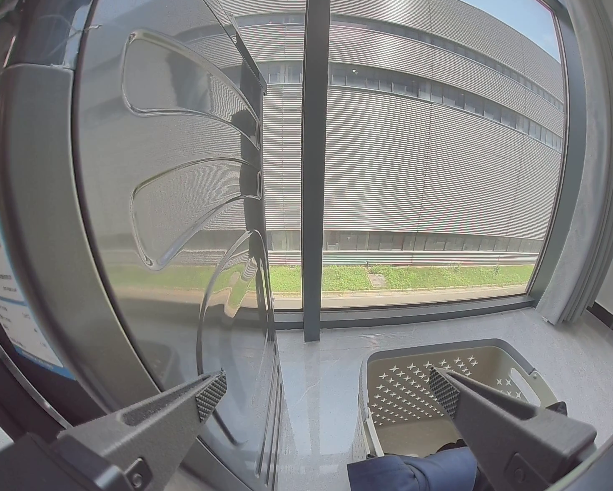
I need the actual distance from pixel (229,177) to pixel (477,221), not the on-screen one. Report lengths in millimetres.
Approximately 1107 millimetres.
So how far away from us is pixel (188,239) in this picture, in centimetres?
Approximately 14.4 centimetres.
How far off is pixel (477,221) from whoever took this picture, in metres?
Approximately 0.862 metres.
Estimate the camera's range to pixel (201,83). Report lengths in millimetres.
Approximately 139 millimetres.
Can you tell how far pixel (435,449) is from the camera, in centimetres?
Approximately 38.1 centimetres.
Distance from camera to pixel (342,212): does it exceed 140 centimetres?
No.
